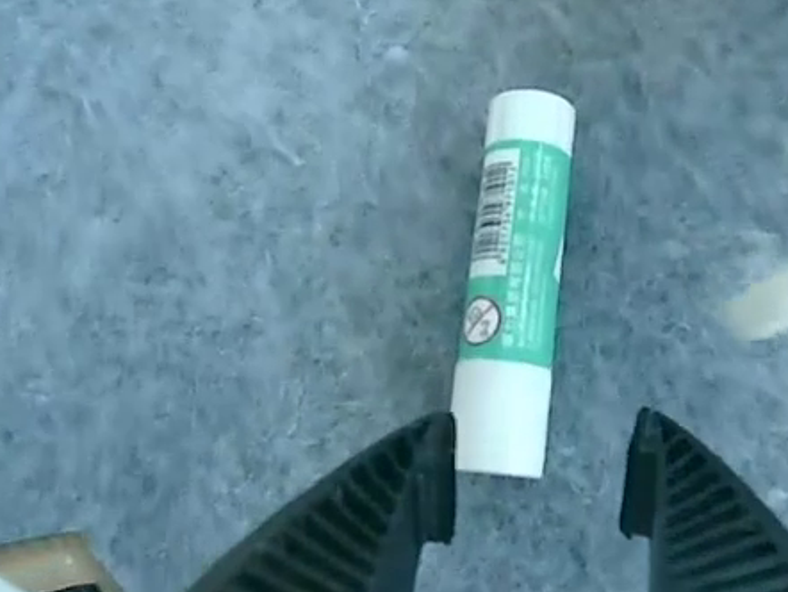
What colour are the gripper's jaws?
The gripper's jaws are black.
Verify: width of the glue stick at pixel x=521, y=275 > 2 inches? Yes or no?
No.
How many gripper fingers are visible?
Two gripper fingers are visible.
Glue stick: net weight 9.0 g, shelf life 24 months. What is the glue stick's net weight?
The glue stick's net weight is 9.0 g.
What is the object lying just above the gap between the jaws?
It is a glue stick.
